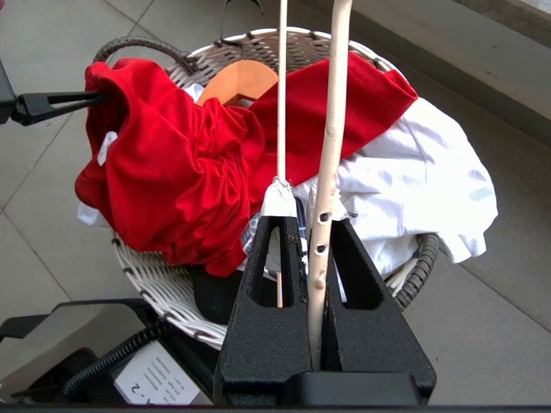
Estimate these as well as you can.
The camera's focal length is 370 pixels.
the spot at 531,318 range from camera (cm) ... 57.9
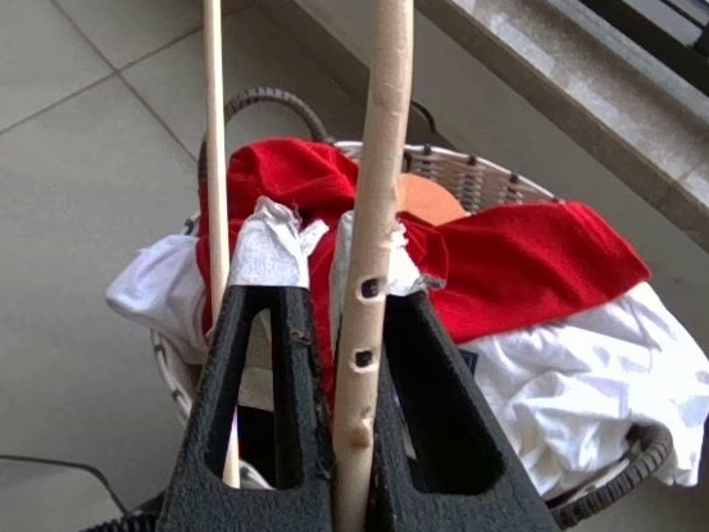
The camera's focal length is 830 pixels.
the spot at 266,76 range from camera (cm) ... 121.6
